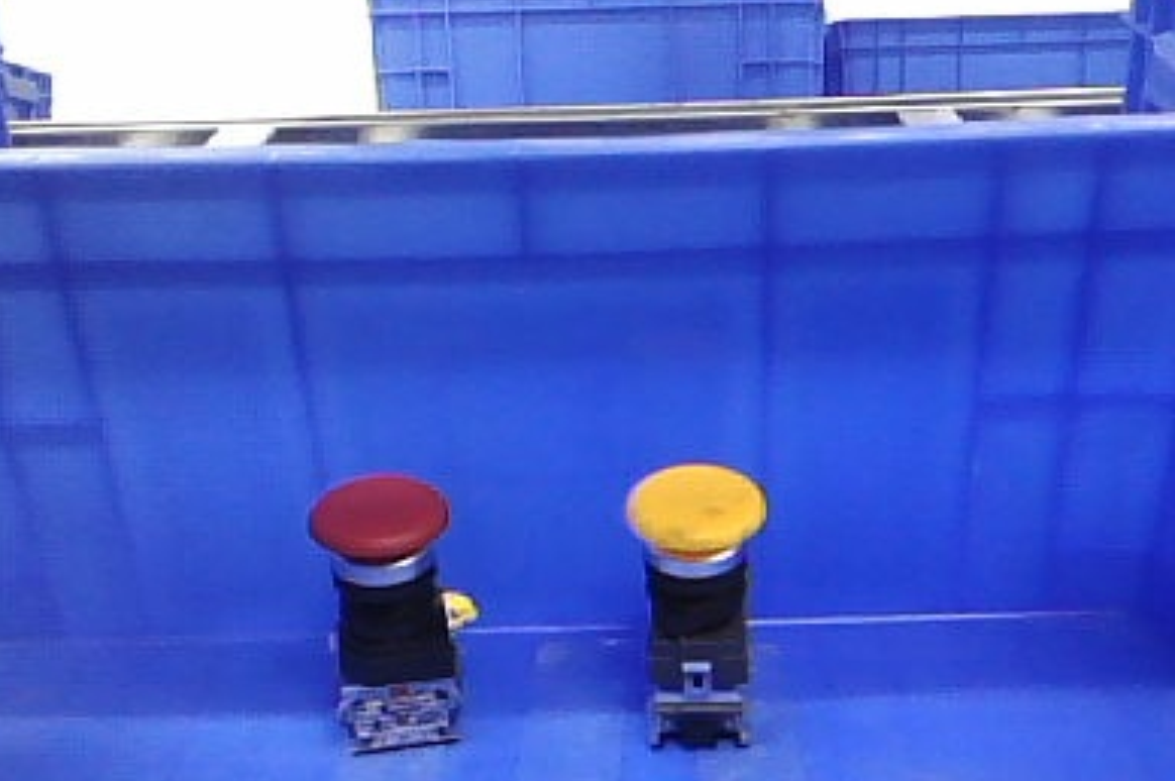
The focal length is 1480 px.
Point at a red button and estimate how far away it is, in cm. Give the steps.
Location: (383, 522)
Edges: (310, 519), (449, 519)
Size in pixels = 449 - 310 = 139 px
True size ≈ 3.7 cm
Depth = focal length · true size / size in pixels = 1480 · 3.7 / 139 = 39.4 cm
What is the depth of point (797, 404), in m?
0.436
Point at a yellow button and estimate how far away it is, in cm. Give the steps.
Location: (695, 510)
Edges: (628, 513), (767, 513)
Size in pixels = 767 - 628 = 139 px
True size ≈ 3.7 cm
Depth = focal length · true size / size in pixels = 1480 · 3.7 / 139 = 39.4 cm
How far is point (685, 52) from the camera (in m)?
1.159
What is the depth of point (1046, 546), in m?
0.458
